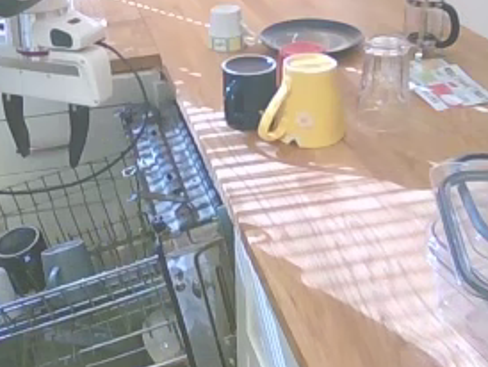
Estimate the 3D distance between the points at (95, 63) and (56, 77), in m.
0.064
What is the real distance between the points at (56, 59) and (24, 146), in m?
0.163
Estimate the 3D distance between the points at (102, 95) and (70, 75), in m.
0.049
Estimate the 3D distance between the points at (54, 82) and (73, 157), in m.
0.110
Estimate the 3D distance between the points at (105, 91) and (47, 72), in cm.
8.4
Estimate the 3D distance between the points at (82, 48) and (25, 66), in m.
0.099
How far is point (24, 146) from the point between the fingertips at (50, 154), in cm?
4.2
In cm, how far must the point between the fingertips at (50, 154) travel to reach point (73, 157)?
5.0
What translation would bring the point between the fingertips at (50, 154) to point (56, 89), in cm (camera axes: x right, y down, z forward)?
2.0, -9.2, -6.4
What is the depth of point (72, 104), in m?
0.933
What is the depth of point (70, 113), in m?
0.939
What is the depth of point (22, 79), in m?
0.949
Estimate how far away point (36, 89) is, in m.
0.943
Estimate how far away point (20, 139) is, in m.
0.994
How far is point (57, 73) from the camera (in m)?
0.920
